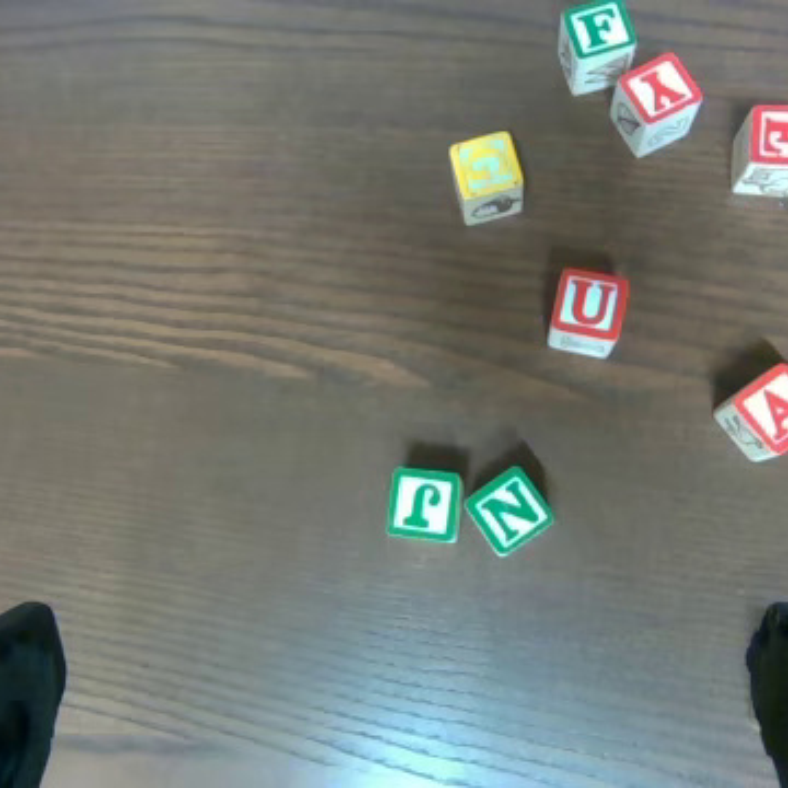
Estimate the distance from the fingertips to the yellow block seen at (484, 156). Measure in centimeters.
29.3 cm
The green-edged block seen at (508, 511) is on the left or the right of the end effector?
Right
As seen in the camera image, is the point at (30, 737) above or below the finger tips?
Below
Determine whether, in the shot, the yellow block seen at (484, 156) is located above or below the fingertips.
Above
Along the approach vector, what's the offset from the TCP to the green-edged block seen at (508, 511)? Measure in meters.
0.184 m
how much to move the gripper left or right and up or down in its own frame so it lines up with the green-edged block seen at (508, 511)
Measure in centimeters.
Right 4.8 cm / down 10.9 cm
